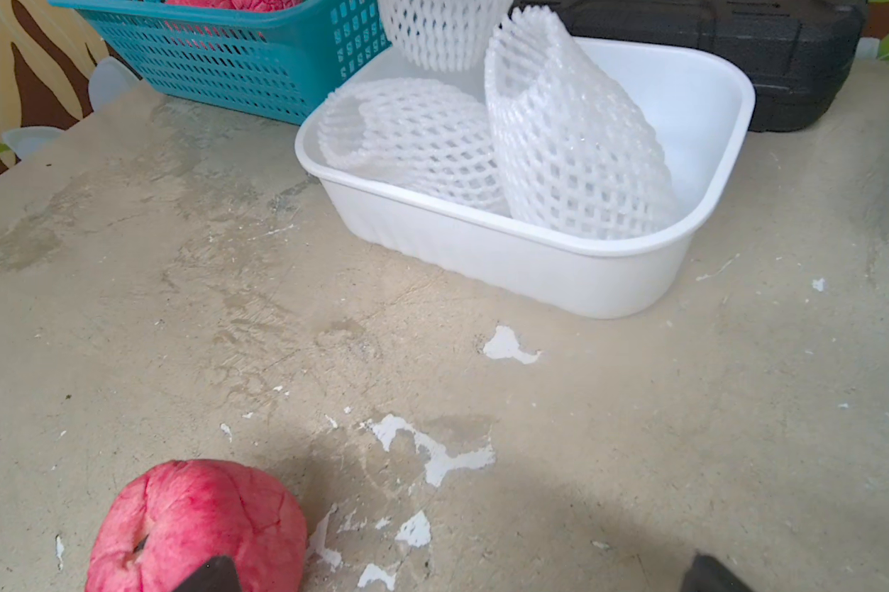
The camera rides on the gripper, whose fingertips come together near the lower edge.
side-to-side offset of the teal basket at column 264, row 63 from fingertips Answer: 153 mm left.
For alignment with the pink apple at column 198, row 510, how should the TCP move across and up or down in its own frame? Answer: 89 mm left / 40 mm down.
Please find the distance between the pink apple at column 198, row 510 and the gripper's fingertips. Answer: About 111 mm.
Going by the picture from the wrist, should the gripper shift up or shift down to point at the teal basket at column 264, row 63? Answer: Up.
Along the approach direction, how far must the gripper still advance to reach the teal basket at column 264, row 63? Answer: About 348 mm.
